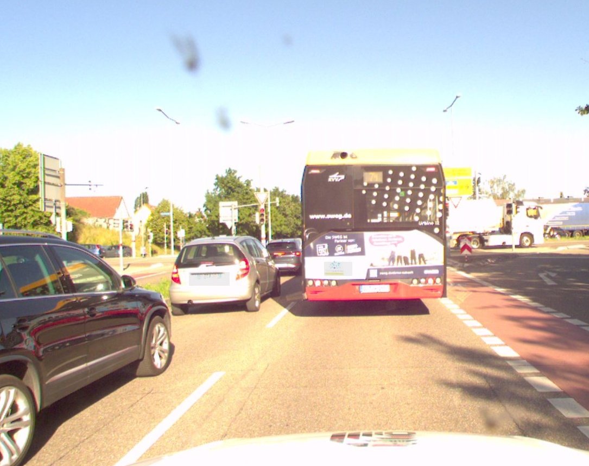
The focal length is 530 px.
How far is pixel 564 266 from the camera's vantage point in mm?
19747

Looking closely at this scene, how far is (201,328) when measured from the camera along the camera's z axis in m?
9.38

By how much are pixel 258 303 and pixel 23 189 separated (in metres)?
57.0

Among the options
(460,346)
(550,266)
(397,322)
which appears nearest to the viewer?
(460,346)

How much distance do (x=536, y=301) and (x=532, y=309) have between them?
1.43 m

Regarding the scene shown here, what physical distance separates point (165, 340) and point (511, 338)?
4603mm

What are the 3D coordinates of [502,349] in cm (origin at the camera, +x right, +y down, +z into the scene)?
(276, 151, 657)

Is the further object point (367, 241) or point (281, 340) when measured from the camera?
point (367, 241)

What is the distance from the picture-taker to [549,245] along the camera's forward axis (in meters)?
36.3

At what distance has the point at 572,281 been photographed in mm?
14567

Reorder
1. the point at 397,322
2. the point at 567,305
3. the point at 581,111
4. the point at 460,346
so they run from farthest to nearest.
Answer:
the point at 581,111, the point at 567,305, the point at 397,322, the point at 460,346

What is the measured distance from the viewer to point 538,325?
7.96m

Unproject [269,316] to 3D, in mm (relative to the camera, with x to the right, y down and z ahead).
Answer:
(-384, 1561, 10117)

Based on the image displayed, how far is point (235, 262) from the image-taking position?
10723mm

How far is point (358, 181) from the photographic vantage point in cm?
908

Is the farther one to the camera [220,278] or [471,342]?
[220,278]

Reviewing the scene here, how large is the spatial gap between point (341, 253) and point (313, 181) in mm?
1334

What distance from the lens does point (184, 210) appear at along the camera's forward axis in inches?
2895

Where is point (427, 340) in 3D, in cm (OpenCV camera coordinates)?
(193, 150, 729)

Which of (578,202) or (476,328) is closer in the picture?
(476,328)

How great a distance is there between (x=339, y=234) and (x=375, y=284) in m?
1.10

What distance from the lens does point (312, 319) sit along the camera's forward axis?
9.42m

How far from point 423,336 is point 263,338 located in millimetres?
2373
